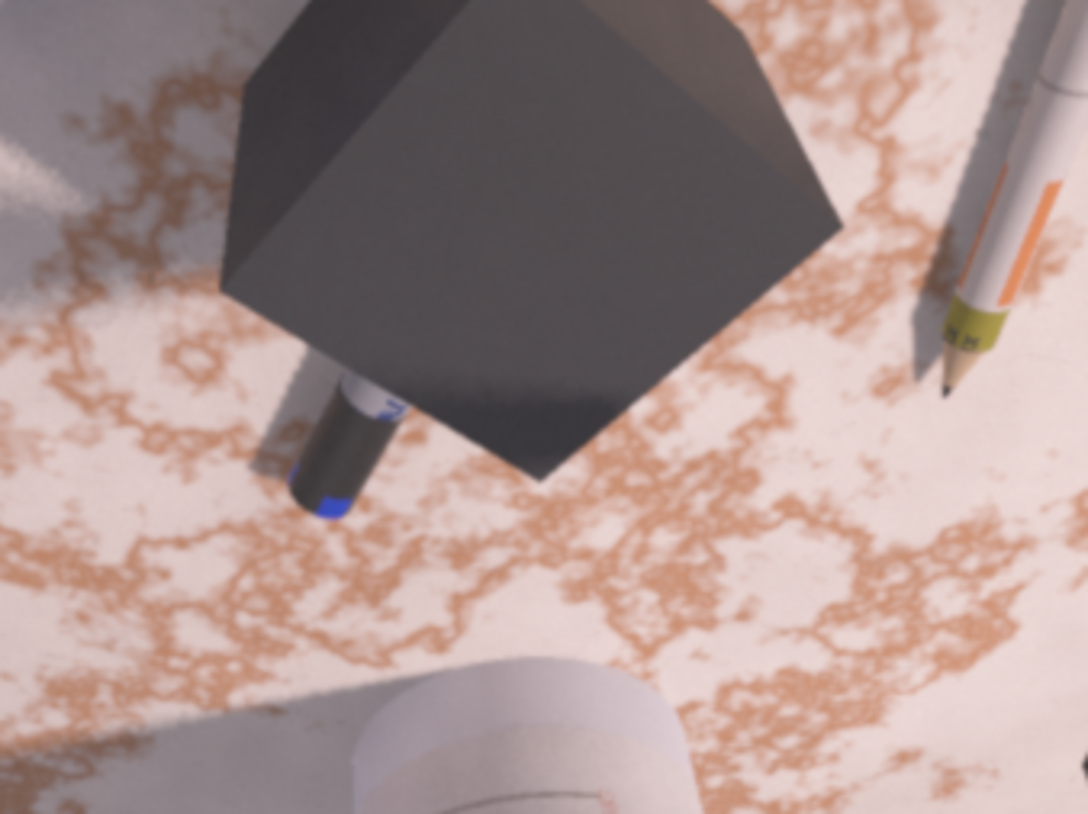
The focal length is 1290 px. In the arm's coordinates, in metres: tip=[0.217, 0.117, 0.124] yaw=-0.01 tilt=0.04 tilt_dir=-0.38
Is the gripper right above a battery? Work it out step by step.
Battery: at (346, 448)
Going straight down, the gripper lands at: (410, 210)
Error right in the image ≈ -0.011 m
Error up in the image ≈ -0.031 m
Image right, in the arm's axes = (cos(yaw), sin(yaw)) = (cos(-0.01), sin(-0.01)) = (1.000, -0.010)
Image up, in the arm's axes = (-sin(yaw), cos(yaw)) = (0.010, 1.000)
Move = error right × image right + error up × image up = -0.011 × (1.000, -0.010) + (-0.031) × (0.010, 1.000) = (-0.011, -0.031) m
New position = tip + move = (0.217, 0.117) + (-0.011, -0.031) = (0.206, 0.086) m
Distance to move = √((-0.011)² + (-0.031)²) = 0.033 m
Lined up (within 0.02 m)? 0.033 ≥ 0.02, so no
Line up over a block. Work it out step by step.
Block: at (513, 162)
Going straight down, the gripper lands at: (410, 210)
Error right in the image ≈ 0.009 m
Error up in the image ≈ 0.030 m
Image right, in the arm's axes = (cos(yaw), sin(yaw)) = (cos(-0.01), sin(-0.01)) = (1.000, -0.010)
Image up, in the arm's axes = (-sin(yaw), cos(yaw)) = (0.010, 1.000)
Move = error right × image right + error up × image up = 0.009 × (1.000, -0.010) + 0.030 × (0.010, 1.000) = (0.009, 0.030) m
New position = tip + move = (0.217, 0.117) + (0.009, 0.030) = (0.226, 0.147) m
Distance to move = √(0.009² + 0.030²) = 0.031 m
Lined up before the move (within 0.02 m)? 0.031 ≥ 0.02, so no
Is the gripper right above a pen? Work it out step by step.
Pen: at (1067, 91)
Going straight down, the gripper lands at: (410, 210)
Error right in the image ≈ 0.077 m
Error up in the image ≈ 0.017 m
Image right, in the arm's axes = (cos(yaw), sin(yaw)) = (cos(-0.01), sin(-0.01)) = (1.000, -0.010)
Image up, in the arm's axes = (-sin(yaw), cos(yaw)) = (0.010, 1.000)
Move = error right × image right + error up × image up = 0.077 × (1.000, -0.010) + 0.017 × (0.010, 1.000) = (0.077, 0.016) m
New position = tip + move = (0.217, 0.117) + (0.077, 0.016) = (0.294, 0.133) m
Distance to move = √(0.077² + 0.016²) = 0.079 m
Lined up (within 0.02 m)? 0.079 ≥ 0.02, so no
